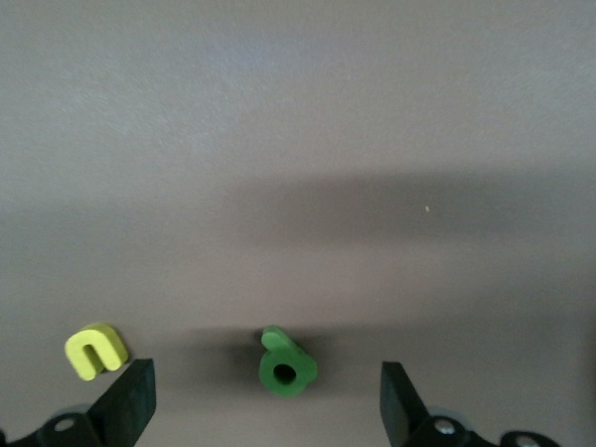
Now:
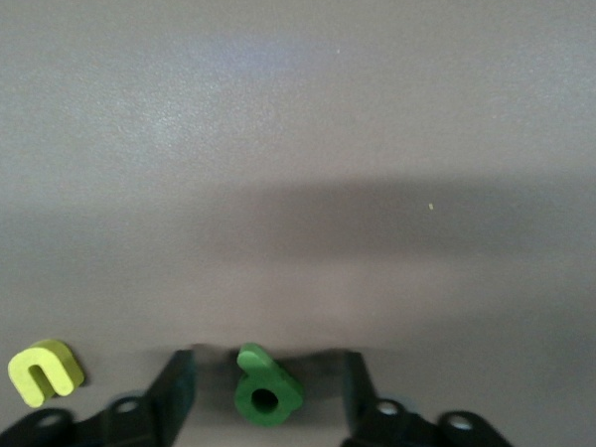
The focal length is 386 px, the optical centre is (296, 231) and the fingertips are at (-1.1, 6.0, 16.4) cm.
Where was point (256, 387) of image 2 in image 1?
[277, 363]
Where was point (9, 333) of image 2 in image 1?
[65, 317]
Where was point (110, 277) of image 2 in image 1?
[150, 269]
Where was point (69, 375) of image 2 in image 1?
[116, 353]
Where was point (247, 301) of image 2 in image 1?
[270, 289]
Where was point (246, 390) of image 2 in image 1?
[269, 365]
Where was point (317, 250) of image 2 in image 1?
[329, 242]
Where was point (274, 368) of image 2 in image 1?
[292, 346]
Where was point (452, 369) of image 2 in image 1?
[447, 344]
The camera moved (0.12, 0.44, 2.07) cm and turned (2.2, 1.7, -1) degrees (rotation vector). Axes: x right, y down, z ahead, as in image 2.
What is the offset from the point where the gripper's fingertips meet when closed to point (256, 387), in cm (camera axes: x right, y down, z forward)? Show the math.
Same point in image 1: (277, 363)
Lens distortion: small
With the camera's turn undone = (277, 363) rotated by (-2.2, -1.7, 1) degrees = (263, 380)
Disparity in x = 263 - 256 = 7 px, too small to triangulate
Depth by eye ≈ 15.2 cm
Right of the camera = (x - centre x) · depth / focal length = (256 - 296) · 15.2 / 386 = -1.6 cm
Down from the camera = (y - centre y) · depth / focal length = (387 - 231) · 15.2 / 386 = 6.1 cm
From the fingertips = (right, down, depth) - fingertips = (-1.6, 6.1, 15.2) - (-1.1, 6.0, 16.4) = (-0.5, 0.1, -1.2) cm
Between the fingers? yes
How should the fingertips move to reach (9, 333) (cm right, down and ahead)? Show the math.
Same point in image 1: (65, 317)
Lens distortion: small
With the camera's turn undone = (65, 317) rotated by (-2.2, -1.7, 1) degrees = (45, 330)
Disparity in x = 45 - 9 = 36 px
Pixels from centre = 45 - 296 = -251 px
Depth = (focal length · move right - pixels from centre · move ahead) / disparity = (386 · 0.12 - (-251) · 2.07) / 36 = (46.32 - (-519.57)) / 36 = 565.89 / 36 = 15.7 cm
Right of the camera = (x - centre x) · depth / focal length = (9 - 296) · 15.7 / 386 = -11.7 cm
Down from the camera = (y - centre y) · depth / focal length = (333 - 231) · 15.7 / 386 = 4.1 cm
From the fingertips = (right, down, depth) - fingertips = (-11.7, 4.1, 15.7) - (-1.1, 6.0, 16.4) = (-10.6, -1.9, -0.7) cm
Between the fingers? no
